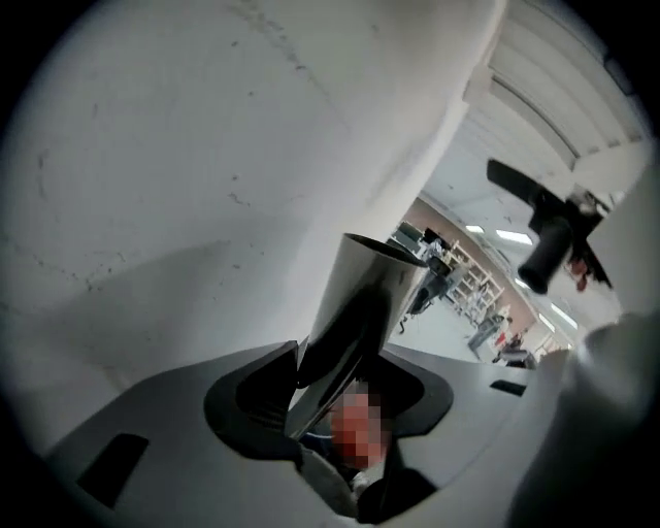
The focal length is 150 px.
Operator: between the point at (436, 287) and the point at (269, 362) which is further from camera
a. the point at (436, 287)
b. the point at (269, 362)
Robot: a. the point at (436, 287)
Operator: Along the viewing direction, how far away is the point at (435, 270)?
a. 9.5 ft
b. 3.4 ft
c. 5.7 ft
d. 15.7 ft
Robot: c. 5.7 ft
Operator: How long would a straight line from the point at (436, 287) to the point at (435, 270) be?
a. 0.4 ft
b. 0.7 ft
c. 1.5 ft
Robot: b. 0.7 ft
